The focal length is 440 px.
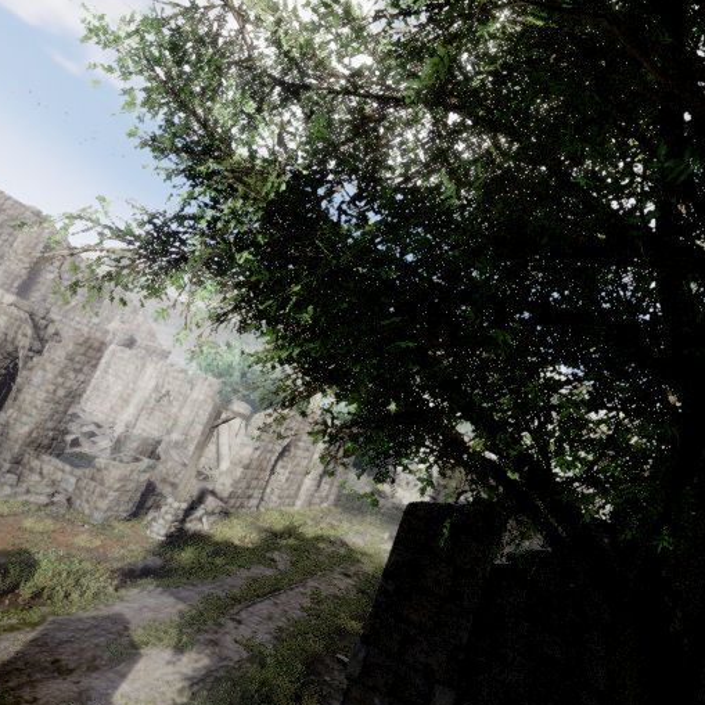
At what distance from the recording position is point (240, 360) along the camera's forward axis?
52693 millimetres

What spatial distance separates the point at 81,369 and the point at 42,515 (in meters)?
6.04

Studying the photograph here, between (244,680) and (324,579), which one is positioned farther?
(324,579)

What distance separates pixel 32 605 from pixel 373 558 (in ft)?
48.5

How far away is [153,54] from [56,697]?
895 cm

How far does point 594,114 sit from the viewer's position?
192 cm

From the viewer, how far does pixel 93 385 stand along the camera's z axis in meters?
36.1

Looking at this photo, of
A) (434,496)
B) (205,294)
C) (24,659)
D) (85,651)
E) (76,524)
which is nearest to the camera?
(205,294)

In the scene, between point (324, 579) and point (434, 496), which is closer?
point (324, 579)

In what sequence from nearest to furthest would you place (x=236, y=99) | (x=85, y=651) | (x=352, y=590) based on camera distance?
(x=236, y=99), (x=85, y=651), (x=352, y=590)

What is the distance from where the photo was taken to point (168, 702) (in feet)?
25.4

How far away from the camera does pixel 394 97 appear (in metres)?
5.36

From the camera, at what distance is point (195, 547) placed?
14.2 meters

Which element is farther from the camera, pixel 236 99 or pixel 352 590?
pixel 352 590

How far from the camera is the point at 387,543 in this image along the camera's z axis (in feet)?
85.4

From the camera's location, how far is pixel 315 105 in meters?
5.55

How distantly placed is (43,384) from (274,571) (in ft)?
36.1

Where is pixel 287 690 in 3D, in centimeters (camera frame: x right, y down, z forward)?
(-126, 673, 904)

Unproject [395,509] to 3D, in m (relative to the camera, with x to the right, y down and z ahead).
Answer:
(4.55, 16.13, 45.64)

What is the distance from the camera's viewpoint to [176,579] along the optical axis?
12544mm

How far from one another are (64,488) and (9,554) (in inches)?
197

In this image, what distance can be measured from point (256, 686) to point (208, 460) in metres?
23.5

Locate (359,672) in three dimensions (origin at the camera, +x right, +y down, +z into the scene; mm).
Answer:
(110, 4217, 5906)
